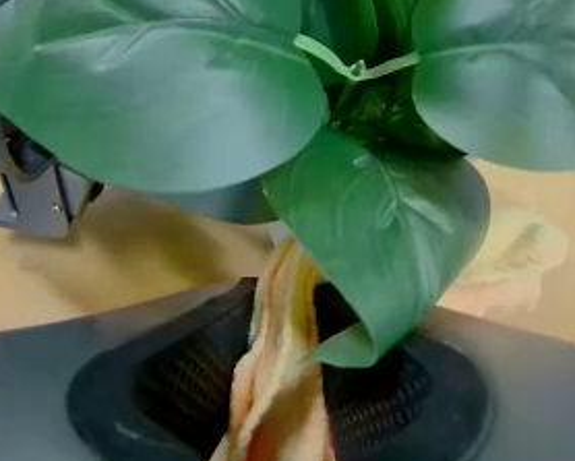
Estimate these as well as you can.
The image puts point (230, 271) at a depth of 18.6 cm.
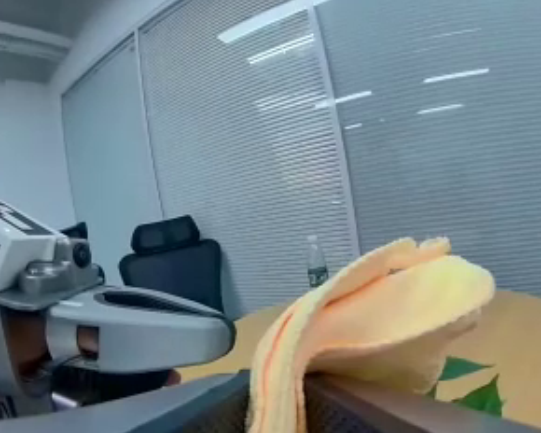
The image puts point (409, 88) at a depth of 101.1 cm.
